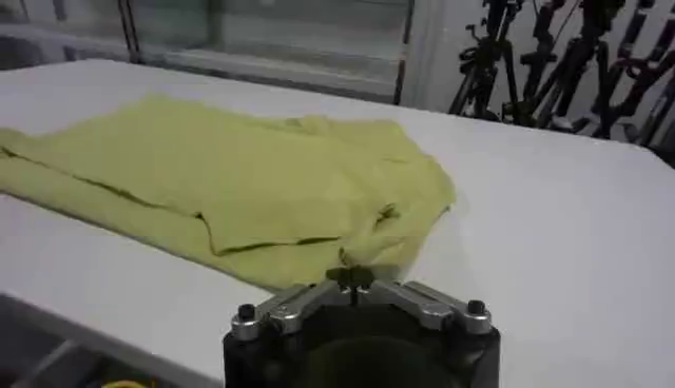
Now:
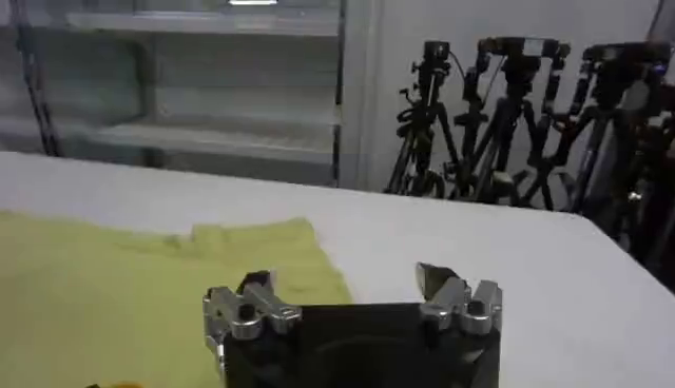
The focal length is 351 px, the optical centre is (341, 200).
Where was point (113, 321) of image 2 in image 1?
[245, 174]
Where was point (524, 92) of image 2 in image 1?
[602, 31]
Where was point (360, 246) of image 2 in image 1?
[430, 149]
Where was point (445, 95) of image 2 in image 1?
[513, 32]
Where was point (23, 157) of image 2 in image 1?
[131, 66]
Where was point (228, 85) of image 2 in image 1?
[293, 15]
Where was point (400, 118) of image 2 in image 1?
[462, 56]
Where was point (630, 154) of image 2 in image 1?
out of view
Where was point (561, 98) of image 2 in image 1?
[643, 41]
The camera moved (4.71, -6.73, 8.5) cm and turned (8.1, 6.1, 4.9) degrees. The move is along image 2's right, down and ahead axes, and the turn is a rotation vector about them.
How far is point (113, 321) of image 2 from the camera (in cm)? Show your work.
In image 1: (245, 174)
Lens distortion: small
Corrected for the turn = (245, 174) rotated by (-8.1, -6.1, -4.9) degrees = (204, 234)
Parallax in x = 204 − 113 = 91 px
Pixels from centre = 204 − 341 = -137 px
Depth = (focal length × move right − pixels from centre × move ahead) ÷ parallax = (351 × 4.71 − (-137) × 8.5) ÷ 91 = (1653.21 − (-1164.5)) ÷ 91 = 2817.71 ÷ 91 = 31.0 cm
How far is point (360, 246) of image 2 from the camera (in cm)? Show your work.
In image 1: (430, 149)
Lens distortion: small
Corrected for the turn = (430, 149) rotated by (-8.1, -6.1, -4.9) degrees = (388, 194)
Parallax in y = 194 − 246 = -52 px
Pixels from centre = 194 − 200 = -6 px
Depth = (focal length × move down − pixels from centre × move ahead) ÷ parallax = (351 × (-6.73) − (-6) × 8.5) ÷ (-52) = (-2362.23 − (-51)) ÷ (-52) = -2311.23 ÷ (-52) = 44.4 cm
